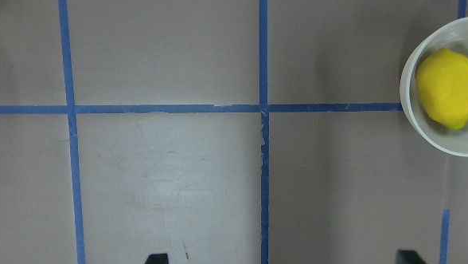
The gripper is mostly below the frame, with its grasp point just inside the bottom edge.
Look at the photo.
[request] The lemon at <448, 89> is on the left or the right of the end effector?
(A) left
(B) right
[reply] (B) right
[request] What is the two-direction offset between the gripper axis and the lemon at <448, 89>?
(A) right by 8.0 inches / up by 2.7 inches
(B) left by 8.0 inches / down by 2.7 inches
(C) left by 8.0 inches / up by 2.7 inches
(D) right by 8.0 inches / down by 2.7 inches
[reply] (A) right by 8.0 inches / up by 2.7 inches
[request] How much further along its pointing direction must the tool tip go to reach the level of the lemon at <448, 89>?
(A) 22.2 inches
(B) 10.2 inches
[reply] (B) 10.2 inches
